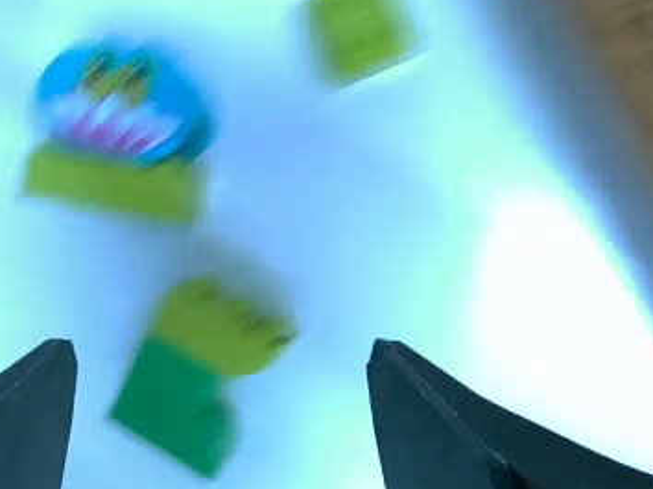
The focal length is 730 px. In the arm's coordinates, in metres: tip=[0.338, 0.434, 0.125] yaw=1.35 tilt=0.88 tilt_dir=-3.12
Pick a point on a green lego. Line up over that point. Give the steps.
Green lego: pixel (362, 34)
Going straight down, the gripper lands at: (322, 303)
Offset right in the picture ≈ 0.017 m
Offset up in the picture ≈ 0.096 m
Picture right, in the arm's axes = (cos(yaw), sin(yaw)) = (cos(1.35), sin(1.35)) = (0.219, 0.976)
Picture up, in the arm's axes = (-sin(yaw), cos(yaw)) = (-0.976, 0.219)
Move = offset right · picture right + offset up · picture up = 0.017 · (0.219, 0.976) + 0.096 · (-0.976, 0.219) = (-0.090, 0.038) m
Goal = tip + move = (0.338, 0.434) + (-0.090, 0.038) = (0.248, 0.472) m
Distance to move = √((-0.090)² + 0.038²) = 0.098 m
Lined up to begin with (within 0.02 m)? 0.098 ≥ 0.02, so no
